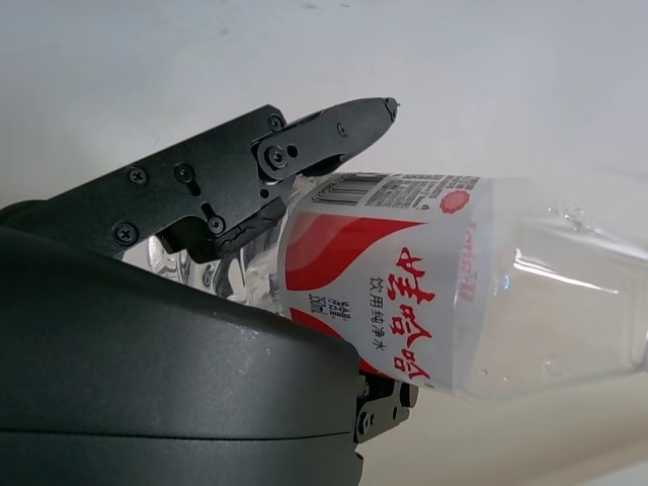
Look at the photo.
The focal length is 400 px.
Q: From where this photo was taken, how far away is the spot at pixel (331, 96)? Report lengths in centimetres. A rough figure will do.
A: Around 22 centimetres.
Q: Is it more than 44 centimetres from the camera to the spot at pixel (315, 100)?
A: No.
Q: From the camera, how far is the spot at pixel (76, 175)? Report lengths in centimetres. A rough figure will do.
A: Around 18 centimetres.
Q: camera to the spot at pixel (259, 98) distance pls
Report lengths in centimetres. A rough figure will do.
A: Around 20 centimetres.
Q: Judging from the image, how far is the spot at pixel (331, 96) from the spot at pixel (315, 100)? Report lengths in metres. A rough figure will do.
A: Around 0.01 metres.
